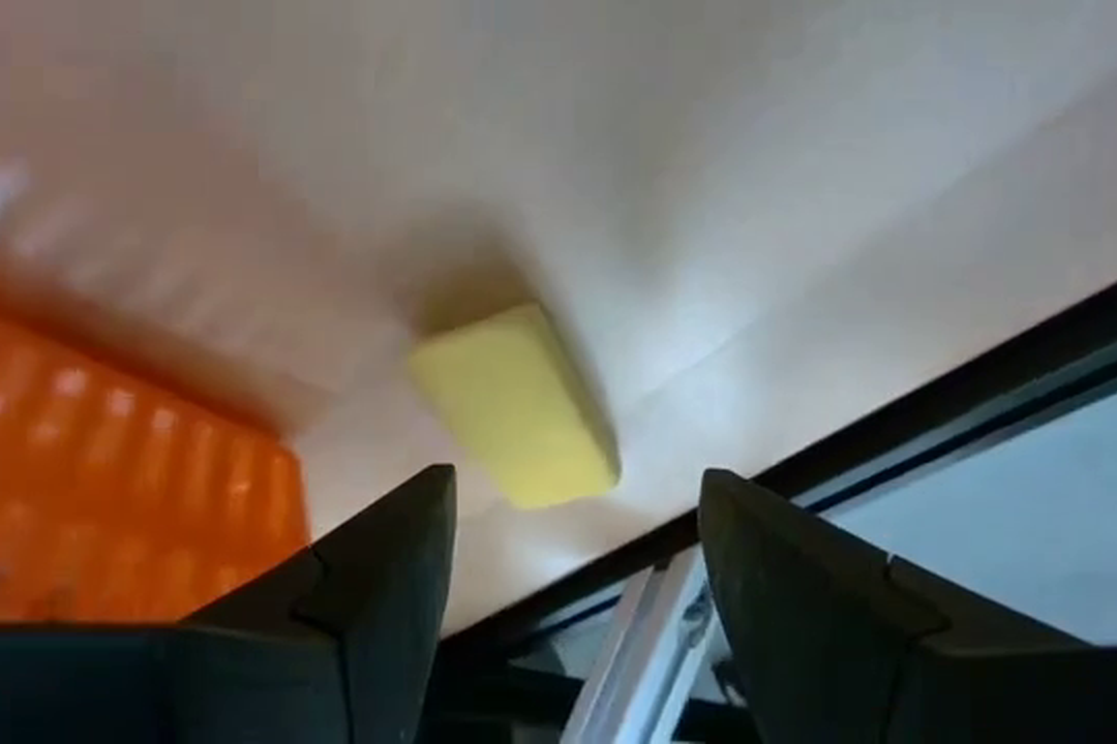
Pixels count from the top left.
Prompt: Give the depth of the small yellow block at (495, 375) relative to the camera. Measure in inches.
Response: Maybe 4.4in.

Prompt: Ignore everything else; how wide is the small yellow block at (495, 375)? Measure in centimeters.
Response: Maybe 2.4cm.

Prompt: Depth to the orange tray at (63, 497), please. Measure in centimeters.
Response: It's about 9.0cm away.

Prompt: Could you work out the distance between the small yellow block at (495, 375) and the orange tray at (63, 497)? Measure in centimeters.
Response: The distance is about 6.4cm.

